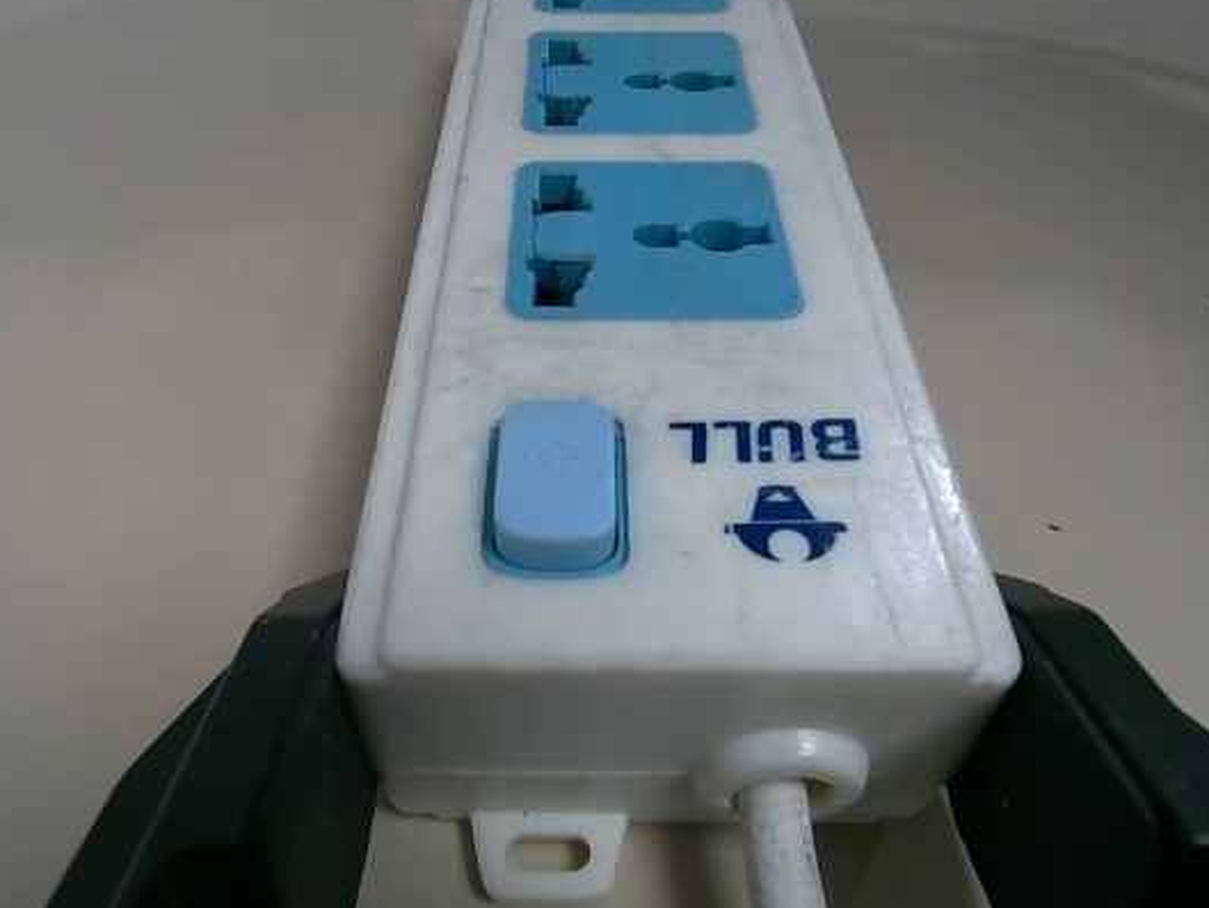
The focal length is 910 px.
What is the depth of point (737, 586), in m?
0.077
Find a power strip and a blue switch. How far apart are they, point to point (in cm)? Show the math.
Power strip: at (668, 570), depth ≈ 7.8 cm
Blue switch: at (556, 504), depth ≈ 7.9 cm
Offset in the image plane ≈ 1.1 cm
Depth offset = 7.9 - 7.8 = 0.1 cm
Straight-line distance = √(offset in the image plane² + depth offset²) = √(1.1² + 0.1²) = 1.1 cm
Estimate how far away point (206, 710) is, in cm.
7.0
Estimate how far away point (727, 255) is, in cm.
10.3
